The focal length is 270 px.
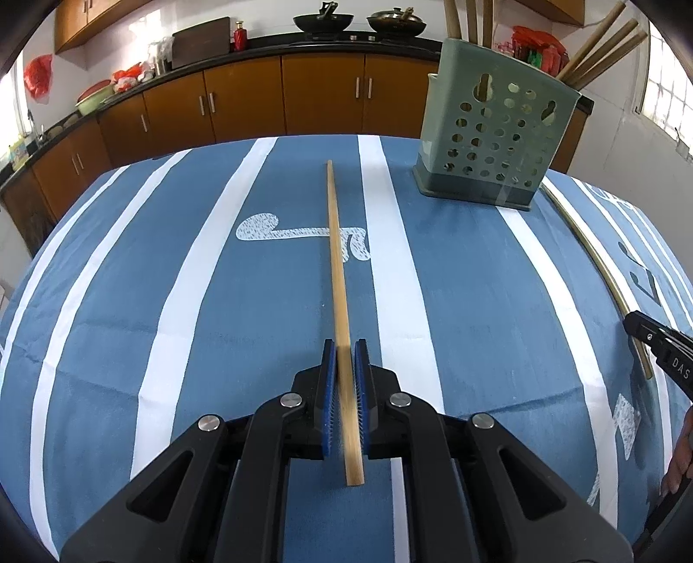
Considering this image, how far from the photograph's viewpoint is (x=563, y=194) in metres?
0.27

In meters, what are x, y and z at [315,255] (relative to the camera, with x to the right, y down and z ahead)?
(-0.020, -0.017, 0.174)

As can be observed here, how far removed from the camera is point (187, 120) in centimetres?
100.5

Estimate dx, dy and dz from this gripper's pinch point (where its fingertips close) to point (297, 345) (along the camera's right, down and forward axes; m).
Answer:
(-0.024, -0.002, 0.002)

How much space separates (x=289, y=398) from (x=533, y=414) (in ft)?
0.42

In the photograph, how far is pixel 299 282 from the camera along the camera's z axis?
0.522 feet

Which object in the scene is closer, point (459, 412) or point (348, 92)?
point (459, 412)

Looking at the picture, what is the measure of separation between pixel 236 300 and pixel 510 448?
0.492 feet

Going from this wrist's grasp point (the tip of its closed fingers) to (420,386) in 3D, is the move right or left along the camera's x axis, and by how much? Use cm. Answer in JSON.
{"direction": "right", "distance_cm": 3.7}

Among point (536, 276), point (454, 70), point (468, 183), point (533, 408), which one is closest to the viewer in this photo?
point (533, 408)

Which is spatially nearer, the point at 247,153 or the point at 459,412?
the point at 459,412

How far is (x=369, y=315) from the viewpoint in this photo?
0.478 feet

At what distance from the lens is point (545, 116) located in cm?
14.5

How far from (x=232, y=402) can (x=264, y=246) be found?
0.11 m

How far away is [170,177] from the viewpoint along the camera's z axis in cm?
25.3

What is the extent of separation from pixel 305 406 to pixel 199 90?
1.44 m

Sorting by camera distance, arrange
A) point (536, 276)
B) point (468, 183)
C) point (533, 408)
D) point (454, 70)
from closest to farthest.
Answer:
point (533, 408)
point (454, 70)
point (536, 276)
point (468, 183)

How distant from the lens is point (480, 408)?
11.1 centimetres

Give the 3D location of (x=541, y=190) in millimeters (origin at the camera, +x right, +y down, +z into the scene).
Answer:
(259, -120, 268)

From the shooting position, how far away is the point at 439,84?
156 mm

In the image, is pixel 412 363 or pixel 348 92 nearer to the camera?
pixel 412 363

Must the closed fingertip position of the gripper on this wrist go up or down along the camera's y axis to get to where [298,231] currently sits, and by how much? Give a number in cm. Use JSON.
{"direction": "up", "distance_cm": 7.0}

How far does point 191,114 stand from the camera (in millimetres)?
986

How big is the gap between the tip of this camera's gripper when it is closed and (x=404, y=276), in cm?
6.3

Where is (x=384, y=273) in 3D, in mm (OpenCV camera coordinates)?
(24, -5, 165)

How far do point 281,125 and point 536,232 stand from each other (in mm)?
1281

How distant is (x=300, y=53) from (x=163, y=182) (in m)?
1.09
